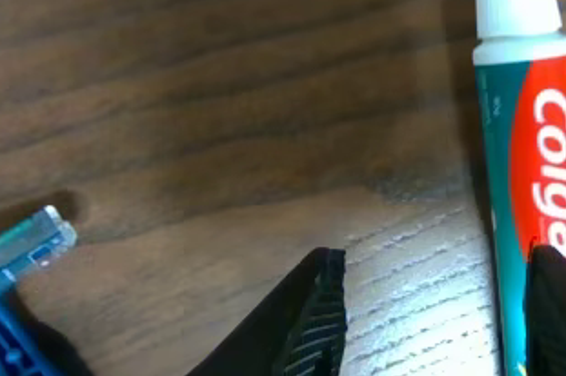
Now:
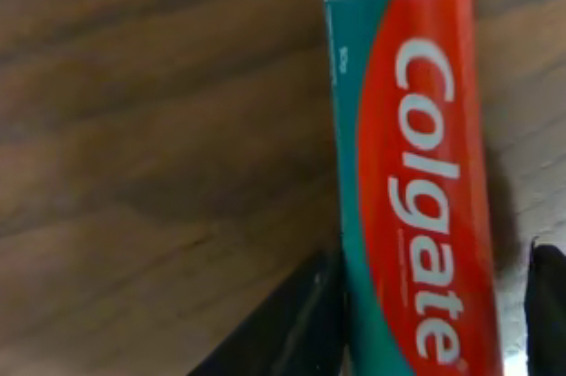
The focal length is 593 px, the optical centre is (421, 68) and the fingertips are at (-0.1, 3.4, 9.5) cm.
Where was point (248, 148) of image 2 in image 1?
[453, 153]
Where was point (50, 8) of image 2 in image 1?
[325, 42]
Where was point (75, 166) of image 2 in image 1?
[331, 155]
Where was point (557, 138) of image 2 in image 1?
out of view
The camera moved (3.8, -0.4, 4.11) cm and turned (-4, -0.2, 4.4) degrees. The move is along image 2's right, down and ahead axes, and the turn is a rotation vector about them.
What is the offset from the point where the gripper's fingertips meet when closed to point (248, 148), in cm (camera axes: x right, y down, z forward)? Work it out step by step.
Same point in image 1: (453, 153)
Lens distortion: small
Without the rotation = (453, 153) rotated by (4, 0.2, -4.4) degrees = (460, 108)
Disparity in x = 460 - 248 = 212 px
Pixels from centre = 460 - 421 = 39 px
Depth = (focal length * move right - pixels from centre * move ahead) / disparity = (593 * 3.8 - 39 * 4.11) / 212 = (2253.4 - 160.29) / 212 = 2093.11 / 212 = 9.9 cm
Right of the camera = (x - centre x) * depth / focal length = (248 - 421) * 9.9 / 593 = -2.9 cm
Down from the camera = (y - centre y) * depth / focal length = (148 - 68) * 9.9 / 593 = 1.3 cm
Offset = (right, down, depth) - fingertips = (-2.9, 1.3, 9.9) - (-0.1, 3.4, 9.5) = (-2.8, -2.1, 0.4) cm
Is that point where the fingertips would close? maybe
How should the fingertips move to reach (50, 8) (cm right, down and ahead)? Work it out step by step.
Same point in image 1: (325, 42)
Lens distortion: small
Without the rotation = (325, 42) rotated by (4, 0.2, -4.4) degrees = (323, 8)
Disparity in x = 323 - 50 = 273 px
Pixels from centre = 323 - 421 = -98 px
Depth = (focal length * move right - pixels from centre * move ahead) / disparity = (593 * 3.8 - (-98) * 4.11) / 273 = (2253.4 - (-402.78)) / 273 = 2656.18 / 273 = 9.7 cm
Right of the camera = (x - centre x) * depth / focal length = (50 - 421) * 9.7 / 593 = -6.1 cm
Down from the camera = (y - centre y) * depth / focal length = (8 - 68) * 9.7 / 593 = -1.0 cm
Offset = (right, down, depth) - fingertips = (-6.1, -1.0, 9.7) - (-0.1, 3.4, 9.5) = (-6.0, -4.4, 0.2) cm
Is that point where the fingertips would close? no
